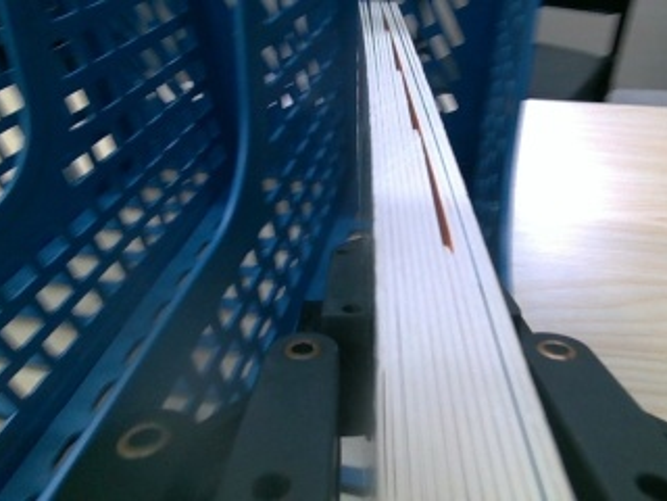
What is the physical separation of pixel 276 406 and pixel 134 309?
7.61 inches

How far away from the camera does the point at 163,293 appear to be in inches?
9.53

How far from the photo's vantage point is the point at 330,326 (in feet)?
0.260

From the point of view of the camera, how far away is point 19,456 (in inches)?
7.04

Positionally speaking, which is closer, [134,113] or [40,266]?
[40,266]

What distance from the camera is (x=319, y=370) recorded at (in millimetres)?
68

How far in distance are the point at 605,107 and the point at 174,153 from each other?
1.168 ft

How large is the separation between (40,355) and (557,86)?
1.031m

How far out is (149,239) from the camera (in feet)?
0.798

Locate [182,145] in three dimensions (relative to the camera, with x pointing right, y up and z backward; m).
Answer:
(-0.083, 0.058, -0.256)

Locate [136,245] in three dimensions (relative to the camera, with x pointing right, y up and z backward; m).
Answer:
(-0.101, 0.003, -0.240)

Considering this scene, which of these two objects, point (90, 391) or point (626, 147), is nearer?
point (90, 391)

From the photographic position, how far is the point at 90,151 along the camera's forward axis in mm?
193

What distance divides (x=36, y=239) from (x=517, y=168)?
0.937ft

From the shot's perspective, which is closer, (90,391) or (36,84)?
(36,84)

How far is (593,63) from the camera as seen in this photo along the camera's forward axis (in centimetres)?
101.6

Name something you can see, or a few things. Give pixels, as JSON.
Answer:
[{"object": "book", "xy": [432, 312]}]

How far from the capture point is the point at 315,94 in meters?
0.209
